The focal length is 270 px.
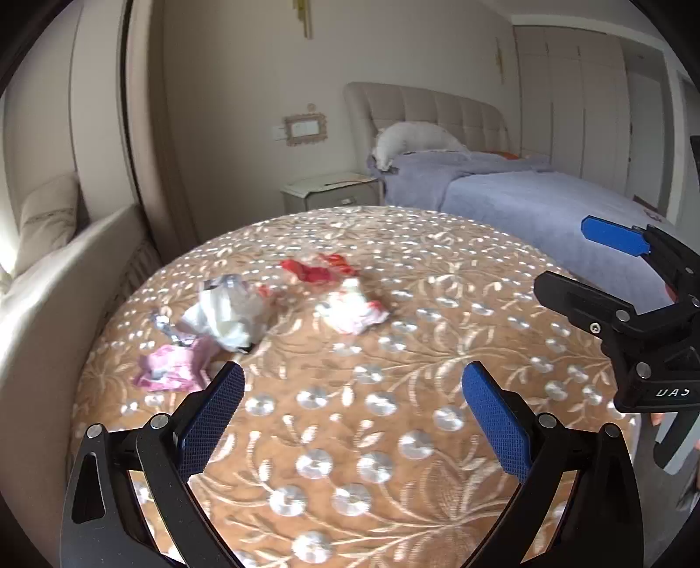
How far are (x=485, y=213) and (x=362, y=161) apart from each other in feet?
2.932

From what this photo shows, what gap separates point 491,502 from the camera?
0.394 feet

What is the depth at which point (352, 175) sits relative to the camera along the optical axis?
4.860 ft

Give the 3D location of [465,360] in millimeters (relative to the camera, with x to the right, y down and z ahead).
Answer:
(106, 63, 229)

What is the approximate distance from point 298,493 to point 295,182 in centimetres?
156.9

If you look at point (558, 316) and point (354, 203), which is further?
point (354, 203)

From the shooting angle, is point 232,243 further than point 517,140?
No

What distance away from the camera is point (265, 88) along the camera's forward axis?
1.130 metres

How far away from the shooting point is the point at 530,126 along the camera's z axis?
2.306m

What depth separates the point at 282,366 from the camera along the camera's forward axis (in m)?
0.242

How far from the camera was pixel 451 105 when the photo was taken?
1.700m

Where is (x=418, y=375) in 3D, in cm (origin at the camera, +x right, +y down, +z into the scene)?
(5.9, 7.2, 22.3)

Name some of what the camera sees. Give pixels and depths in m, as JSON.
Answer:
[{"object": "pink wrapper", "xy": [173, 369], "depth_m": 0.209}, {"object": "white crumpled bag", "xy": [228, 310], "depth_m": 0.245}]

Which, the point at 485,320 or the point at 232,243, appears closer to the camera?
the point at 485,320

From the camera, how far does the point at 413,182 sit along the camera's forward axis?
122.4cm

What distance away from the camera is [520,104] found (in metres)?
2.223

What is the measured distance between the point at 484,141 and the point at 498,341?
2535 mm

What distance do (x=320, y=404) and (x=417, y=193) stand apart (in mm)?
1221
